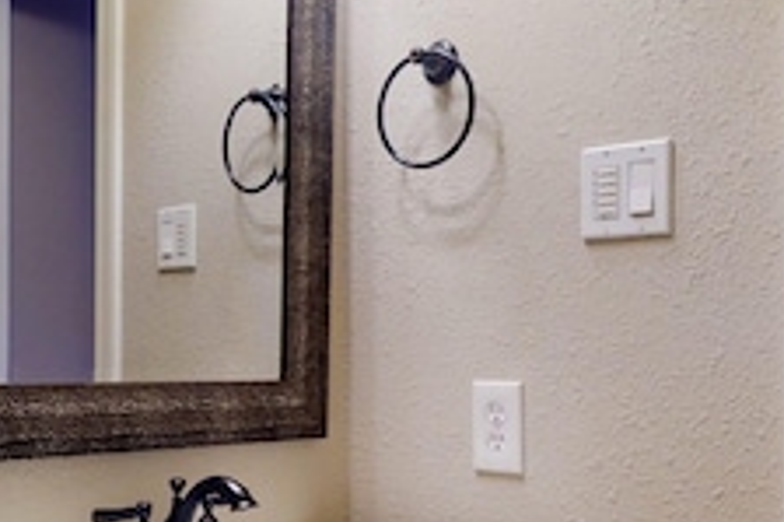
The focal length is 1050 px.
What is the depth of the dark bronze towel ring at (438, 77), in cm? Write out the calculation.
Opposite edges: (428, 43), (427, 171)
Physical size: about 17.6 cm
Size in the image = sqrt((428 - 427)^2 + (171 - 43)^2) = 128 px
Distance from the camera = focal length * physical size / size in the image = 1050 * 17.6 / 128 = 144.4 cm
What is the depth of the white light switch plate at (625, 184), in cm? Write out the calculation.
Opposite edges: (625, 142), (625, 239)
Physical size: about 11.8 cm
Size in the image = 239 - 142 = 97 px
Distance from the camera = focal length * physical size / size in the image = 1050 * 11.8 / 97 = 127.7 cm
